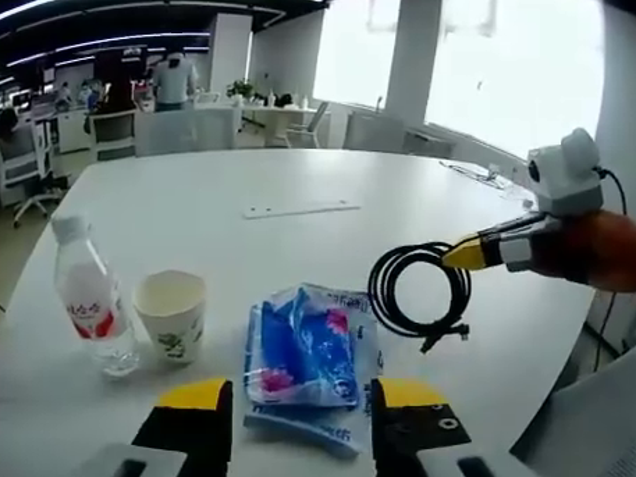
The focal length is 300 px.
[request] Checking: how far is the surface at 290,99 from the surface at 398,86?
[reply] roughly 1.53 m
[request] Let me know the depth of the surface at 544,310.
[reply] The depth is 0.44 m.
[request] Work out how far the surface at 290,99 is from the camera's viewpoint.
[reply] I'd estimate 3.79 m.
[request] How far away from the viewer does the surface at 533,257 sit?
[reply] 0.22 m or so.
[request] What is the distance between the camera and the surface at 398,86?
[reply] Looks like 3.04 m.
